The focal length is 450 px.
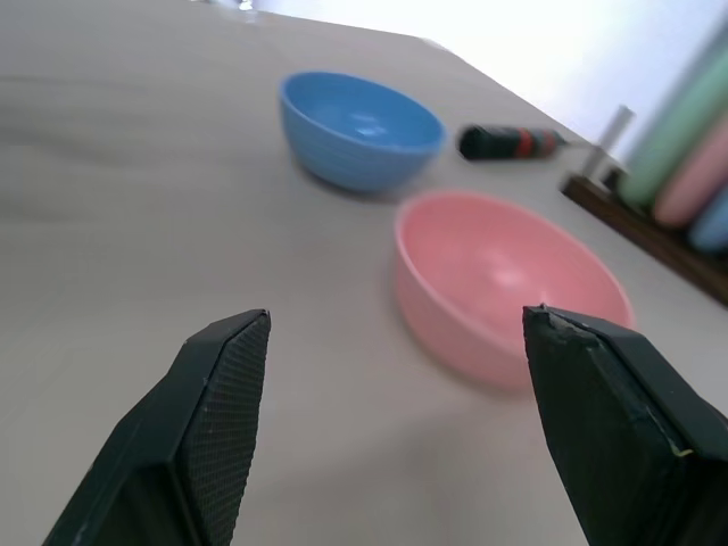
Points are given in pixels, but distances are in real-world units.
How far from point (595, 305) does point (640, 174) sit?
0.749 ft

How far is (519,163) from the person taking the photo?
51.1 cm

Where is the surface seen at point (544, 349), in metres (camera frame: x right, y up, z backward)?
(0.037, -0.015, -0.090)

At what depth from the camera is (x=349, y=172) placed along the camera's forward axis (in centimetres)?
31.8

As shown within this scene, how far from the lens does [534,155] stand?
50.3cm

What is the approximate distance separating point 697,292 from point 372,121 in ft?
1.086

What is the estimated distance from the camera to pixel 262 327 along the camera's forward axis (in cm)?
9.6

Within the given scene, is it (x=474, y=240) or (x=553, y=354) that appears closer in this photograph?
(x=553, y=354)

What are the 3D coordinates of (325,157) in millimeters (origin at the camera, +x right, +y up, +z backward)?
(-23, 80, -310)

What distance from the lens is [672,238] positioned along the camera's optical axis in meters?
0.430

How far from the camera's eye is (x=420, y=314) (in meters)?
0.223

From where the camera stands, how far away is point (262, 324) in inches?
3.79

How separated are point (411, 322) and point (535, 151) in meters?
0.346

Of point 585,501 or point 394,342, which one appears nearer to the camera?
point 585,501

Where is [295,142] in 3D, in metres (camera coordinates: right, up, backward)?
(-0.045, 0.092, -0.316)

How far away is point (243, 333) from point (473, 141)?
1.372ft

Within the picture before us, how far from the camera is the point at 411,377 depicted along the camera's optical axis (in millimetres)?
228

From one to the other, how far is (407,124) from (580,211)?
20.7 cm

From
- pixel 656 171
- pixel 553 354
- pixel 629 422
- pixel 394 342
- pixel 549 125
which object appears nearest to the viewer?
pixel 629 422

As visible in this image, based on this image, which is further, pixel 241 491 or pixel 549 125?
pixel 549 125

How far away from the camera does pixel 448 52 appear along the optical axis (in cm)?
80.7

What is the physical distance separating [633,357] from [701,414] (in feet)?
0.038

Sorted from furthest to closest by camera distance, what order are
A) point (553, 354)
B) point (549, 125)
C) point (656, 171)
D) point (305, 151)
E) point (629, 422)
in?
point (549, 125), point (656, 171), point (305, 151), point (553, 354), point (629, 422)
